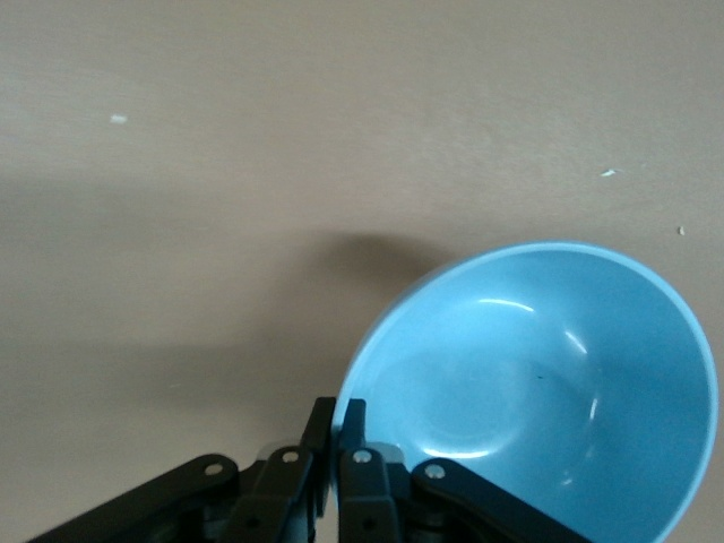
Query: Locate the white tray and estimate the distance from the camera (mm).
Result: Can't see any white tray
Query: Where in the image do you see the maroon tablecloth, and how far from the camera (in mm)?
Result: Not in the image
